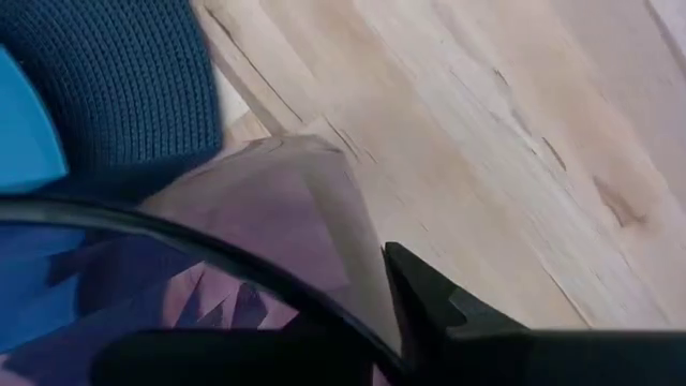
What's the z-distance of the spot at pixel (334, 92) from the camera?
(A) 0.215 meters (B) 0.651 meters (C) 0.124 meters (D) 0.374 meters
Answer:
(A) 0.215 meters
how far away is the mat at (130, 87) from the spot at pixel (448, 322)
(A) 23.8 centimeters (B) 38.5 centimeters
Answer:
(A) 23.8 centimeters
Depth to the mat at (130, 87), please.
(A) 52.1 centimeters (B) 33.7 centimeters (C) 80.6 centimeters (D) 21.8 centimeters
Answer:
(D) 21.8 centimeters
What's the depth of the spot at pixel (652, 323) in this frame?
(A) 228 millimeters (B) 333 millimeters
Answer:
(A) 228 millimeters
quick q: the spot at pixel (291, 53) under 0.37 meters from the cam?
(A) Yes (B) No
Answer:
(A) Yes
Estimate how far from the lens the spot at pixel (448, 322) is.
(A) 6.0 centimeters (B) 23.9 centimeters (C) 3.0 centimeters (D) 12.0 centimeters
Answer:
(A) 6.0 centimeters
